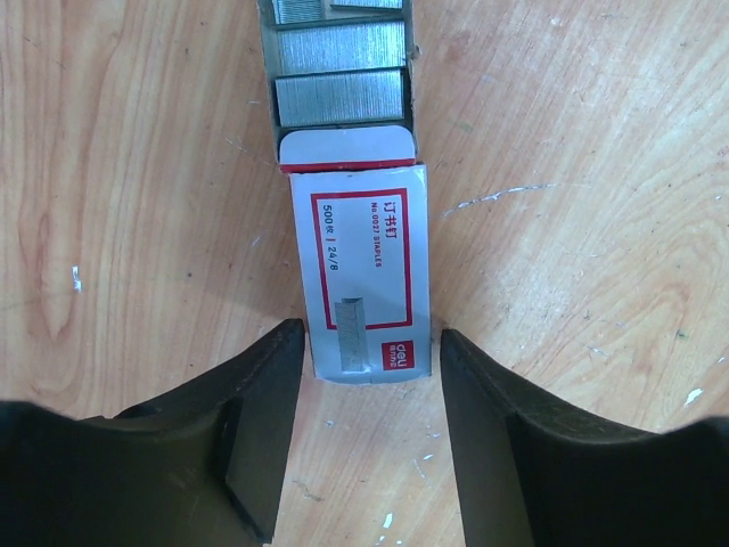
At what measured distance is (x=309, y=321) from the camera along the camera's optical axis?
0.138m

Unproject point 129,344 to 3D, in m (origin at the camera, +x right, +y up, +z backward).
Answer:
(-0.089, -0.025, -0.161)

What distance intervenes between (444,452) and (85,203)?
15.4 centimetres

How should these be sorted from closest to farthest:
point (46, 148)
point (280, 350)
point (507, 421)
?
point (507, 421) < point (280, 350) < point (46, 148)

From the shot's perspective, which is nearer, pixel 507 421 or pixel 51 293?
pixel 507 421

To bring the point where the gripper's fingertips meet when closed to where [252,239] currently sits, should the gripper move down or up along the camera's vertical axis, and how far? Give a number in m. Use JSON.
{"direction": "up", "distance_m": 0.031}

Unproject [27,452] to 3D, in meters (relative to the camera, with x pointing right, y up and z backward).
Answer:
(-0.029, -0.015, -0.037)

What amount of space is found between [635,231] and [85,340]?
0.627ft

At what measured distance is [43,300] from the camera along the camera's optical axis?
0.157 metres

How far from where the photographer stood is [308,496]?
18.3cm

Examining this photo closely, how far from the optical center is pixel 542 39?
0.118 metres

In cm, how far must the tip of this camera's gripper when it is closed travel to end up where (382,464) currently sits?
6.1

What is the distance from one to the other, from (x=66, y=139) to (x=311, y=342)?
98 millimetres

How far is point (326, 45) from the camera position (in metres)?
0.114

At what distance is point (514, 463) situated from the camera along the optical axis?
0.220 feet

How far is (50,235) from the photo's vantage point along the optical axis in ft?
0.484

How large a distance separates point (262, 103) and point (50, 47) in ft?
0.205

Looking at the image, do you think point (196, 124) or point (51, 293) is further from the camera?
point (51, 293)

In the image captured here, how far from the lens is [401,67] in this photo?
11.4 centimetres

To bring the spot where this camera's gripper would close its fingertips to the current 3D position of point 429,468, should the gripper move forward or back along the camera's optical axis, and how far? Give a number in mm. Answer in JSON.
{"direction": "forward", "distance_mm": 25}

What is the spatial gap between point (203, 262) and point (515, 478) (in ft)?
0.386

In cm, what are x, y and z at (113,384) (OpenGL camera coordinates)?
(-9.9, -4.1, -16.9)

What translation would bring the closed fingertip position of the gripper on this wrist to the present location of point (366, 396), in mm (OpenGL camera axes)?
(-1, -25, -14)

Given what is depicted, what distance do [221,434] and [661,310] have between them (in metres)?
0.139

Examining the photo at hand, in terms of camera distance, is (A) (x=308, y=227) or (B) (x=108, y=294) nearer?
(A) (x=308, y=227)

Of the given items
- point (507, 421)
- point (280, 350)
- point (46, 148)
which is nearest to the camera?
point (507, 421)

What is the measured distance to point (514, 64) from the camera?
0.395ft
